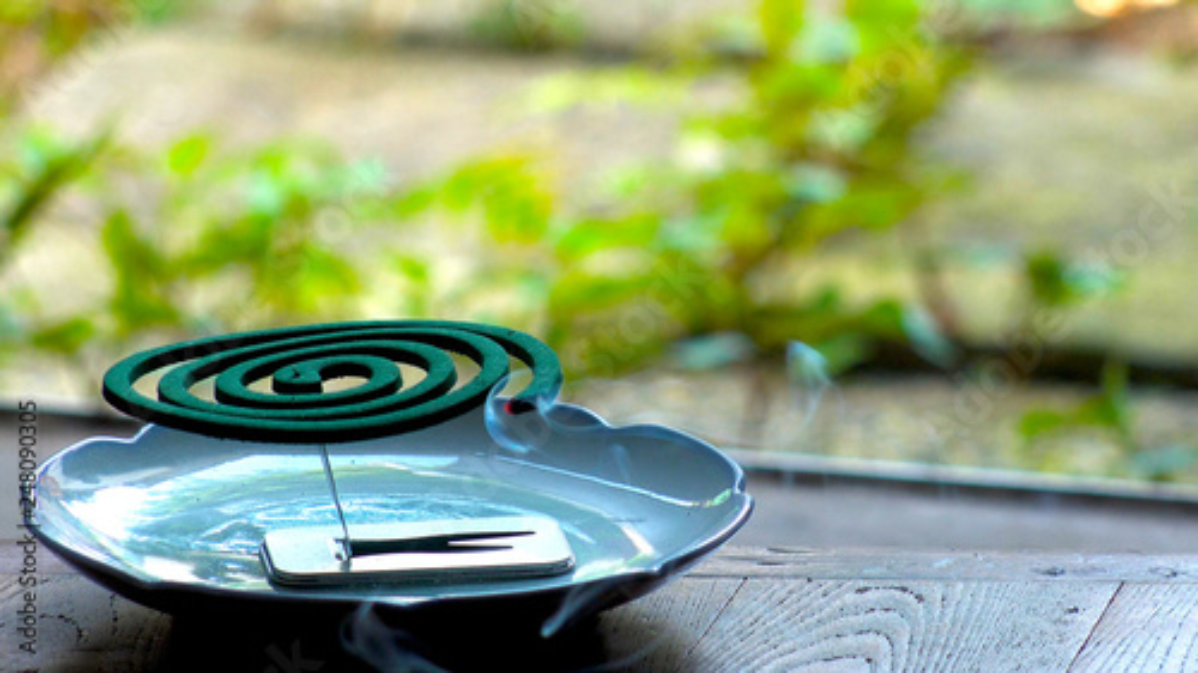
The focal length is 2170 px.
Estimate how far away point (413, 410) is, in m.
0.53
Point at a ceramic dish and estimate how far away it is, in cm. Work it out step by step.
Location: (430, 473)
Edges: (34, 516), (746, 501)
Span in the image = √((746 - 34)² + (516 - 501)²) = 712 px
True span ≈ 18.9 cm
Distance from the camera = focal length × true span / span in the image = 2170 × 18.9 / 712 = 57.6 cm
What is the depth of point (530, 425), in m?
0.61
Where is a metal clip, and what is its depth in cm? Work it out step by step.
Location: (418, 552)
Edges: (262, 559), (569, 547)
Span in the image = √((569 - 262)² + (559 - 547)²) = 307 px
True span ≈ 7.5 cm
Distance from the camera = focal length × true span / span in the image = 2170 × 7.5 / 307 = 53.0 cm
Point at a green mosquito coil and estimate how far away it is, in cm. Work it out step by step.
Location: (324, 365)
Edges: (104, 393), (559, 365)
Span in the image = √((559 - 104)² + (393 - 365)²) = 456 px
True span ≈ 11.4 cm
Distance from the camera = focal length × true span / span in the image = 2170 × 11.4 / 456 = 54.2 cm
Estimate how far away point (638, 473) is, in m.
0.59
